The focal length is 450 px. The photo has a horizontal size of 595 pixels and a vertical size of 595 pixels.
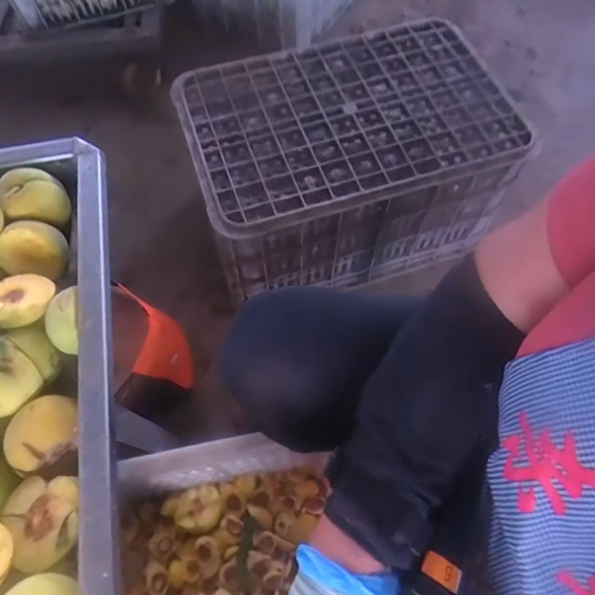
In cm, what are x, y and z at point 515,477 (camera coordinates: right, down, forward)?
(11.5, 9.4, 23.6)

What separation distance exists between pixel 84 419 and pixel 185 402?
1.760 feet

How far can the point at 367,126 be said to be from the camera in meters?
0.755

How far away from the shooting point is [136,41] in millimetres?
1024

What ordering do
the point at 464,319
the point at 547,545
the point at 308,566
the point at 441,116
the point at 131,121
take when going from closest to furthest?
1. the point at 547,545
2. the point at 308,566
3. the point at 464,319
4. the point at 441,116
5. the point at 131,121

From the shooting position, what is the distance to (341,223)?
72.2 centimetres

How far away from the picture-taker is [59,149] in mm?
443

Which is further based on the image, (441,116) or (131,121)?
(131,121)

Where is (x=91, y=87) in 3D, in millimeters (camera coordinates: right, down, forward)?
(-484, -494, 1059)

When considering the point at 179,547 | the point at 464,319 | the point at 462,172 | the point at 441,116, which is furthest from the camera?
the point at 441,116

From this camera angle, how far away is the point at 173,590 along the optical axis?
1.890ft

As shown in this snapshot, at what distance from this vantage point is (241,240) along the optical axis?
2.145 ft

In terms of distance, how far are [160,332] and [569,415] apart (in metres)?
0.519

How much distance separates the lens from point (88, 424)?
0.328 meters

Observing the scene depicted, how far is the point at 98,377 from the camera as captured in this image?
0.341 metres

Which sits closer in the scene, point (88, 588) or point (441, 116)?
point (88, 588)

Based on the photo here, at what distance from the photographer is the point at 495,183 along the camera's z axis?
79.8 centimetres

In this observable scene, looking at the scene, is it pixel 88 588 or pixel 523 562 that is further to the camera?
pixel 88 588

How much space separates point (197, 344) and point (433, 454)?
698 mm

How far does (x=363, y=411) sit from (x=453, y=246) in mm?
767

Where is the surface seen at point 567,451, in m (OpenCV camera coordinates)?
(0.128, 0.073, 0.214)

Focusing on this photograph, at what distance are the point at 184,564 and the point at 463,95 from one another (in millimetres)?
878

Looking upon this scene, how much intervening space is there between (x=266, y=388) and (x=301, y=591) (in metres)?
0.141
